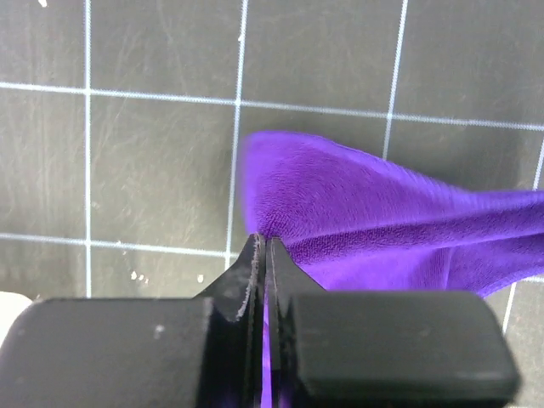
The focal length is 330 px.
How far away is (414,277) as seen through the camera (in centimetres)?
24.0

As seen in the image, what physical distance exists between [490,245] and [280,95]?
183 mm

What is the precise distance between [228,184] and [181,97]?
6.7cm

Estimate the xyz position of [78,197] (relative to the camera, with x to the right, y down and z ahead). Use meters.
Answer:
(-0.141, -0.006, 0.240)

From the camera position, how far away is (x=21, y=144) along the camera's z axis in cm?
23.5

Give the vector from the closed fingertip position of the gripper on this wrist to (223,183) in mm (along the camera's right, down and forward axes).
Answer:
(-32, -34, 88)

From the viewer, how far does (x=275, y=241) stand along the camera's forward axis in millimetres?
139

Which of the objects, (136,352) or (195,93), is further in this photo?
(195,93)

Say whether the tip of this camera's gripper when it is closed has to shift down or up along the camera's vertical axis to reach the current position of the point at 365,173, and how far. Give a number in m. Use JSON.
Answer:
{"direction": "up", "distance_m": 0.039}

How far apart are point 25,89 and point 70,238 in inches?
4.26

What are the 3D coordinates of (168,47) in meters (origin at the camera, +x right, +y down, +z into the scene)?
(-0.070, -0.107, 0.222)

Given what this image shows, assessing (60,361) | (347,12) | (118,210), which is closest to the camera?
(60,361)

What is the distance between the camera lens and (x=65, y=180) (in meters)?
0.24

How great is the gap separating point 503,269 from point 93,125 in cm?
31.0

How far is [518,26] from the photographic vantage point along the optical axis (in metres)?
0.22

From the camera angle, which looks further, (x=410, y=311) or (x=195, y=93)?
(x=195, y=93)

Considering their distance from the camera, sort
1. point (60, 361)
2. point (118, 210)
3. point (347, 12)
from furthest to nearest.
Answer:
point (118, 210) → point (347, 12) → point (60, 361)

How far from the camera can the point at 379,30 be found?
21.8cm

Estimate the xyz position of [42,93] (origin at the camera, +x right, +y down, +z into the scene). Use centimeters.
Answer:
(-15.9, -7.8, 22.9)

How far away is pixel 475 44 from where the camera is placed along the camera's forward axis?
8.60 inches

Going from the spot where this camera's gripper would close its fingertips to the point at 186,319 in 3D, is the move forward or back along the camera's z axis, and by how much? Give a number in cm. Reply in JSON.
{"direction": "back", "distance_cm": 11.4}

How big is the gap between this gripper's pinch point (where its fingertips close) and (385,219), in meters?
0.10

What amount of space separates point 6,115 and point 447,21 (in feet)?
1.01

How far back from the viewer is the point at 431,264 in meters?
0.24

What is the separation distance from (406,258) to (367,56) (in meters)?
0.14

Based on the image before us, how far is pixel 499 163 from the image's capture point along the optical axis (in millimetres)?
231

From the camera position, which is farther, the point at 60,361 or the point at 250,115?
the point at 250,115
